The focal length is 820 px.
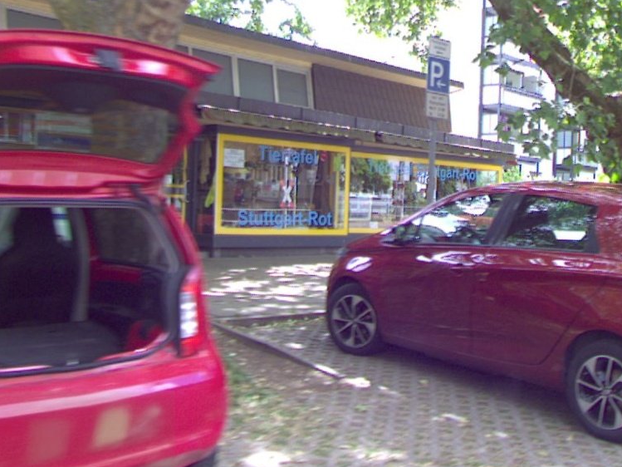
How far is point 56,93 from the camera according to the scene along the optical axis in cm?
318

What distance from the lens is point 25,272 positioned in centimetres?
417

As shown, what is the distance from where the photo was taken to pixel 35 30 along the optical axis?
2.83 meters

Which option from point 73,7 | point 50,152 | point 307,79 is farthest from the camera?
point 307,79

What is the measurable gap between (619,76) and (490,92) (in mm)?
39727

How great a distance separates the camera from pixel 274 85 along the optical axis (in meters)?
16.2

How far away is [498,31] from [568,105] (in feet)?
3.41

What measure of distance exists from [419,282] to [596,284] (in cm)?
162

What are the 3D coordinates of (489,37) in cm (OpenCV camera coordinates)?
(186, -195, 841)

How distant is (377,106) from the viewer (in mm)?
18366

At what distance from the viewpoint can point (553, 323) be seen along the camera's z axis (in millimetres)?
5407

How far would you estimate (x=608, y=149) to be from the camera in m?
7.93

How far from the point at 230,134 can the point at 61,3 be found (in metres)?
7.87

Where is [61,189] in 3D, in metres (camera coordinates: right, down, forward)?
(-1.04, -0.18, 3.51)

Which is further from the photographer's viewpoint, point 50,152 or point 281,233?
point 281,233

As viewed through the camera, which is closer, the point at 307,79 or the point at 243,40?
the point at 243,40

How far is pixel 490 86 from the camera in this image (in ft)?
155

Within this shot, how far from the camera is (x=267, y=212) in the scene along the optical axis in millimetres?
15094

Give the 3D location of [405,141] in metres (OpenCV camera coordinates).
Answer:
(1.94, -1.80, 16.66)

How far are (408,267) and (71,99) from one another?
153 inches

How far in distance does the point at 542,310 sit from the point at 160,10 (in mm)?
3419

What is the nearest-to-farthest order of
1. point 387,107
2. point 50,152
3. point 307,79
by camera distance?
point 50,152 → point 307,79 → point 387,107

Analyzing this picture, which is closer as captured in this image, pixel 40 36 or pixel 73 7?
pixel 40 36
